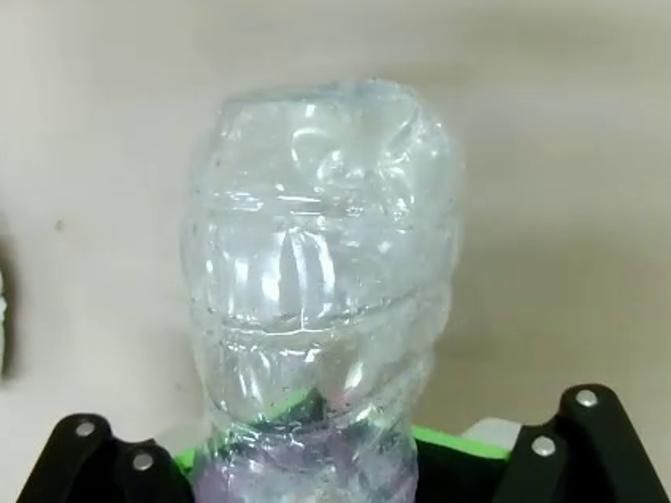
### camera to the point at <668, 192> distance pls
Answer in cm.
~13.8 centimetres.

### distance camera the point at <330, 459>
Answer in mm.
~101 millimetres.

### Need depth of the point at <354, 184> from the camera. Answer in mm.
~108 millimetres.

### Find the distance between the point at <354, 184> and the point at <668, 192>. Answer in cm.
~9.1 centimetres.

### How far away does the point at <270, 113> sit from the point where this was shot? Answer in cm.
~11.3 centimetres.

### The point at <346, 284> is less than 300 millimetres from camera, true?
Yes.

